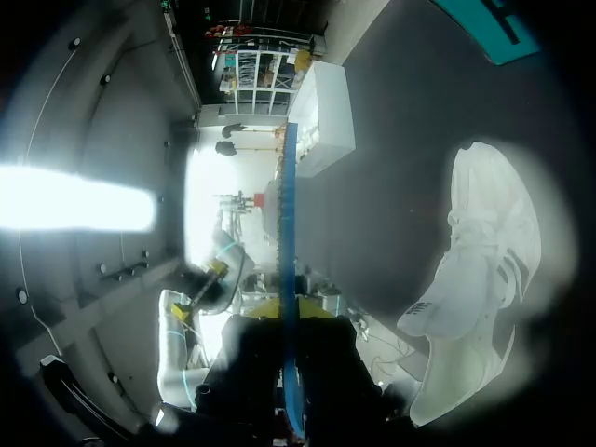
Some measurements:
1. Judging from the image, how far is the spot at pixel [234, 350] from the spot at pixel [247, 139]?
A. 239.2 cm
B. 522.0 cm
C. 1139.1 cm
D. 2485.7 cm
B
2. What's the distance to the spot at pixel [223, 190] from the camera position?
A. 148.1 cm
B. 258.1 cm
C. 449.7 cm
C
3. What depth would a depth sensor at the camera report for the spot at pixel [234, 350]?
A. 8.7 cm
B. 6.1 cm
B
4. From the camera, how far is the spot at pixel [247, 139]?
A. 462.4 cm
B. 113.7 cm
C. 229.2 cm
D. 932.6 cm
A
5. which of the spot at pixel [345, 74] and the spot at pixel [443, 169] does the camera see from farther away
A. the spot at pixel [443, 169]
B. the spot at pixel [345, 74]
B
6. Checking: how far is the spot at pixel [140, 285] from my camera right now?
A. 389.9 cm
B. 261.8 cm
B
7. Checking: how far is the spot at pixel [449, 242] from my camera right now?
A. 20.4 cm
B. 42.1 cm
A
